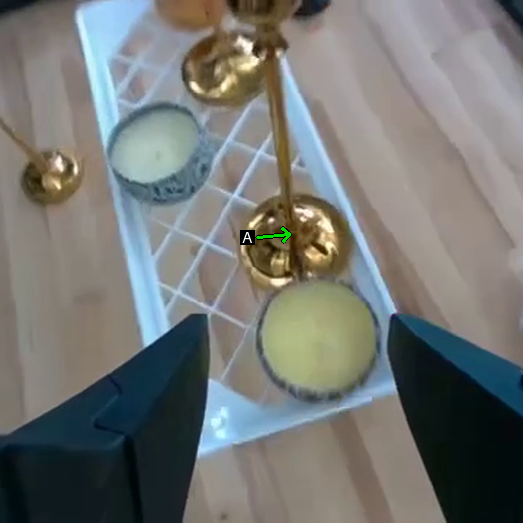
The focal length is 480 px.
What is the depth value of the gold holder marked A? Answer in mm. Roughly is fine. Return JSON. {"result_mm": 258}
